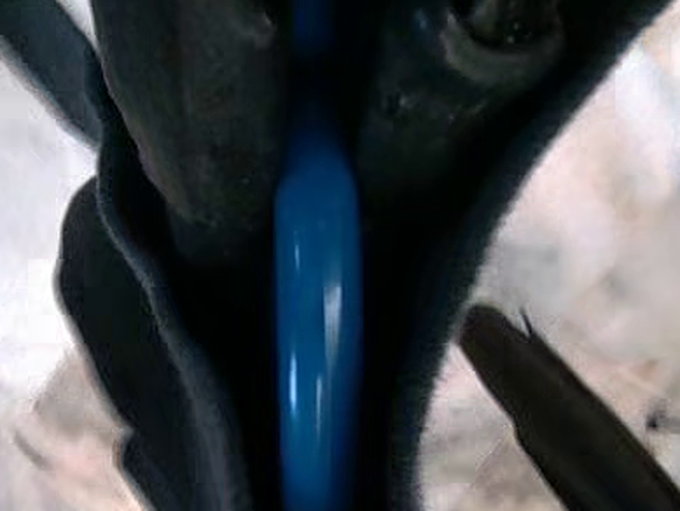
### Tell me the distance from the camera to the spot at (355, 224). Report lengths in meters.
The image puts the spot at (355, 224) at a depth of 0.069 meters.

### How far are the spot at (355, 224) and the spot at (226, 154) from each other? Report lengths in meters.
As the crow flies, the spot at (355, 224) to the spot at (226, 154) is 0.014 meters.

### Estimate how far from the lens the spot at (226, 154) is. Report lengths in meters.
Measured from the camera, the spot at (226, 154) is 0.067 meters away.

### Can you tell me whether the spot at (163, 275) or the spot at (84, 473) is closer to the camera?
Of the spot at (163, 275) and the spot at (84, 473), the lower depth value goes to the spot at (163, 275).

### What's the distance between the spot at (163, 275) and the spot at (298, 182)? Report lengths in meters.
A string stretched from the spot at (163, 275) to the spot at (298, 182) would measure 0.022 meters.

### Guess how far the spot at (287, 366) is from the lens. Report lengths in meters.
The depth at the spot at (287, 366) is 0.071 meters.

